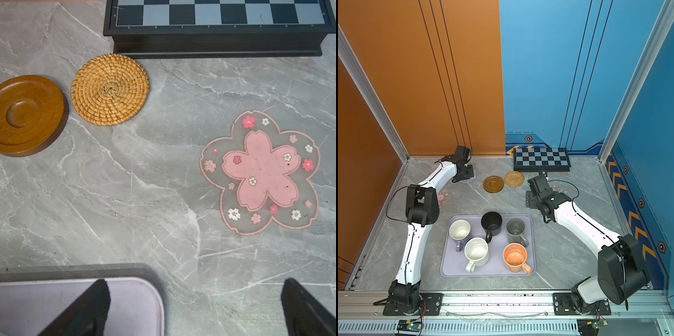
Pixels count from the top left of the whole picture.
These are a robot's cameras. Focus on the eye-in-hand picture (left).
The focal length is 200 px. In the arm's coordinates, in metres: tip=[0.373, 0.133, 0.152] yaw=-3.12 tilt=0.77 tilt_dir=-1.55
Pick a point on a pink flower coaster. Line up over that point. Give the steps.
Pink flower coaster: at (260, 172)
Spot straight below the gripper: (193, 260)
Error right in the image: about 0.084 m
Error up in the image: about 0.097 m
Image right, in the arm's axes = (cos(yaw), sin(yaw)) = (cos(-3.12), sin(-3.12)) = (-1.000, -0.022)
Image up, in the arm's axes = (-sin(yaw), cos(yaw)) = (0.022, -1.000)
Move = error right * image right + error up * image up = 0.084 * (-1.000, -0.022) + 0.097 * (0.022, -1.000) = (-0.082, -0.099) m
Goal = tip + move = (0.373, 0.133) + (-0.082, -0.099) = (0.291, 0.034) m
Distance to move = sqrt((-0.082)^2 + (-0.099)^2) = 0.129 m
Lined up already (within 0.02 m)? 0.129 >= 0.02, so no
